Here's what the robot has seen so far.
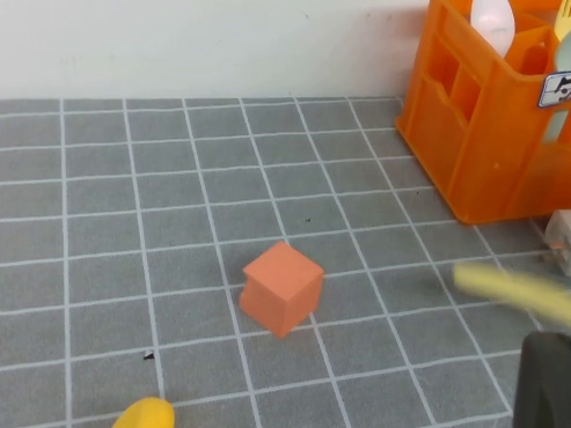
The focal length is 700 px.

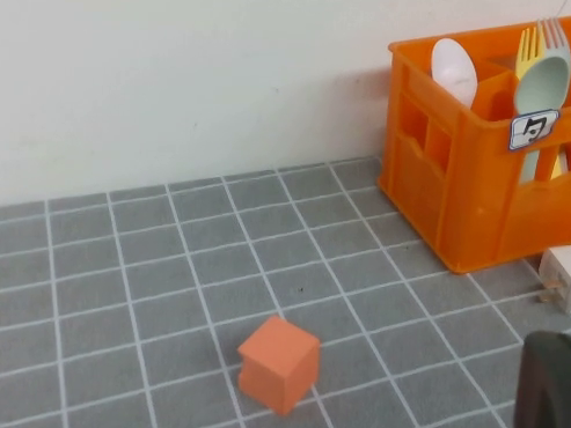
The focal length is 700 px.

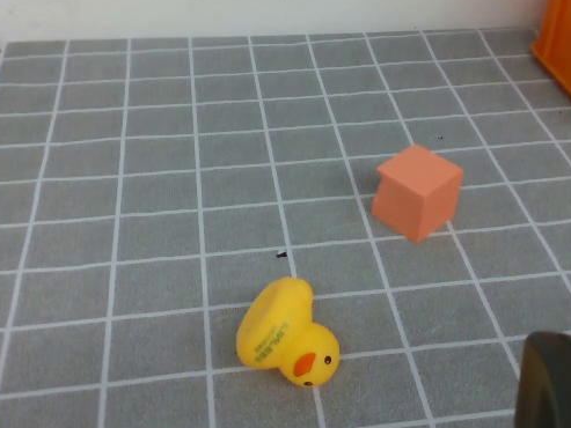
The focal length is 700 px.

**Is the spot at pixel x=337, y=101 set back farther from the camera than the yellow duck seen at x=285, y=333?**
yes

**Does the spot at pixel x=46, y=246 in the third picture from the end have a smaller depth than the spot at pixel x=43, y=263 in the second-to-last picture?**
yes

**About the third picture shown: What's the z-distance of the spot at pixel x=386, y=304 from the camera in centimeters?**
~38.4 centimeters

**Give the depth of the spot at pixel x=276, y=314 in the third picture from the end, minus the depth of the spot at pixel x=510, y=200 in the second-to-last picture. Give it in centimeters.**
-7.7 centimeters

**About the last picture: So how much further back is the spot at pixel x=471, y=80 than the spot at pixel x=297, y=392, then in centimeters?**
~23.4 centimeters

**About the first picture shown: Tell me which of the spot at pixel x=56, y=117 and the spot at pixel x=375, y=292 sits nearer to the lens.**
the spot at pixel x=375, y=292

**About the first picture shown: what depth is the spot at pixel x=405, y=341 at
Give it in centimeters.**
~45.8 centimeters

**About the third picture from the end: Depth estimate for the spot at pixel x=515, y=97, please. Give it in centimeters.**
~46.9 centimeters

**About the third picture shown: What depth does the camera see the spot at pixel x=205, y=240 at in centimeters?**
~42.4 centimeters

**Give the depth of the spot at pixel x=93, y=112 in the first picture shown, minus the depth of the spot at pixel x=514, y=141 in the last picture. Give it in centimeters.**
10.9 centimeters

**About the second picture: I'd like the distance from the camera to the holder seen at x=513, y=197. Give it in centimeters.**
~51.3 centimeters

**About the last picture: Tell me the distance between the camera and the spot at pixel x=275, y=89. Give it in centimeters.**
~56.2 centimeters

